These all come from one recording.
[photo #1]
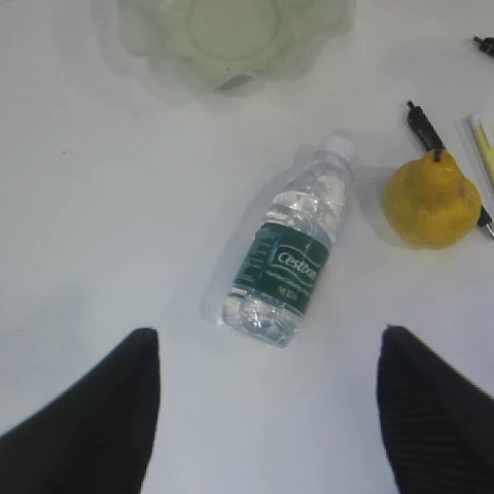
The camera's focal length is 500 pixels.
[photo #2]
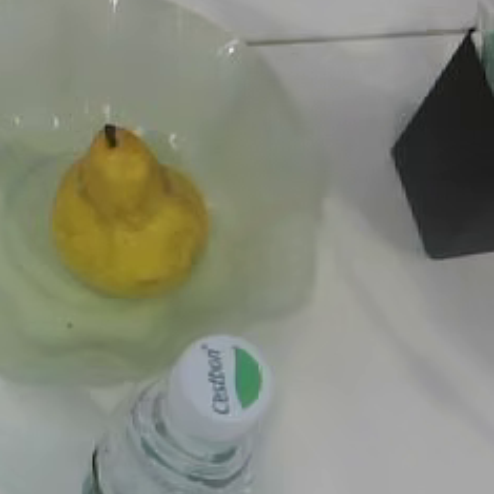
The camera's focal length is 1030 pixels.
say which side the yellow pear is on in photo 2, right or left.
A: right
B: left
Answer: B
